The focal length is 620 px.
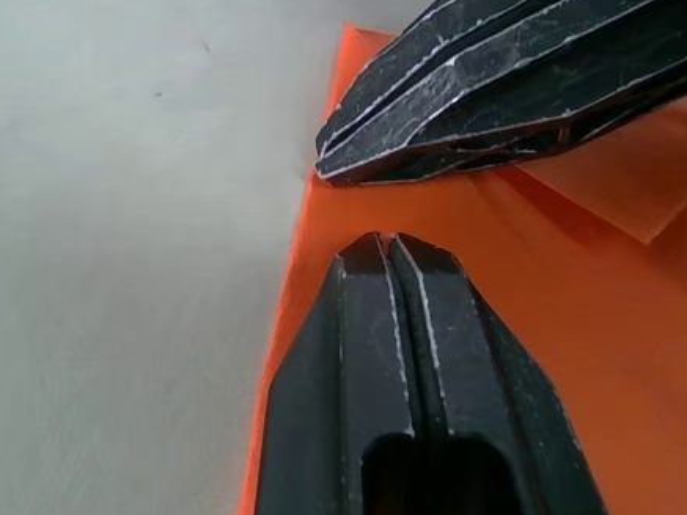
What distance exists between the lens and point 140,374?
0.293 ft

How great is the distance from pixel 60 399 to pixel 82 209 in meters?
0.030

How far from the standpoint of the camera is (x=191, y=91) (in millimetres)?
115

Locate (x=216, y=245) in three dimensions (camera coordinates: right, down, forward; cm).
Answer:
(-2.1, -0.2, 10.1)

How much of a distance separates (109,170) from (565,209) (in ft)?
0.271

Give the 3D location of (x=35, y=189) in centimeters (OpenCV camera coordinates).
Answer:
(-5.0, -1.1, 9.9)

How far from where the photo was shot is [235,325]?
0.095m

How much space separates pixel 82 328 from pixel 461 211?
0.066 m

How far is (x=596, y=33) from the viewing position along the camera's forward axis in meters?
0.083

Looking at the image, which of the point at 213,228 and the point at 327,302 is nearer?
the point at 327,302

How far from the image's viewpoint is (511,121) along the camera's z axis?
0.287 feet

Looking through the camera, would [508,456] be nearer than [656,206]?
Yes

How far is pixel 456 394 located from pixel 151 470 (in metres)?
0.046

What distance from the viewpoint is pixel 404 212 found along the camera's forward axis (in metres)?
0.110

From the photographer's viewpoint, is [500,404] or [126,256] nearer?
[500,404]

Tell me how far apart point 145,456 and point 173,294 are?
2.4 centimetres

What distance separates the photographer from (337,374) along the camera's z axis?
2.50 inches

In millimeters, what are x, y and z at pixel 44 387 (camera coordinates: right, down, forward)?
(-41, 18, 86)

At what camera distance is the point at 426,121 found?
92 mm

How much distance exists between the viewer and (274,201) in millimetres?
108
